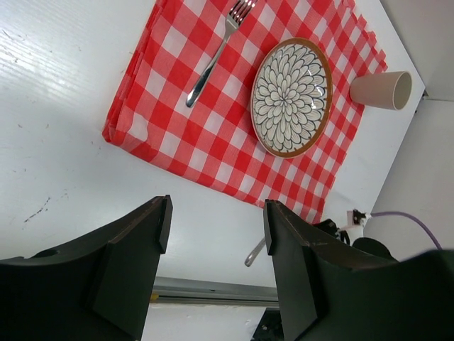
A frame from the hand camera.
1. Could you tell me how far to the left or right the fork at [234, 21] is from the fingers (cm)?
right: 1.4
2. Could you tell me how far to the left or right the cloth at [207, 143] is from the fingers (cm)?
left: 2.7
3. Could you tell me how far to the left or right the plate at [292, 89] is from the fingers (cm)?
right: 12.5
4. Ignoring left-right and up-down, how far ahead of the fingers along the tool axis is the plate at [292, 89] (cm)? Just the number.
36.8
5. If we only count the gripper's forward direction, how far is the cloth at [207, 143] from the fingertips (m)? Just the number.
0.236
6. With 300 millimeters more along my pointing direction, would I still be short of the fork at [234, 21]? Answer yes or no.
yes
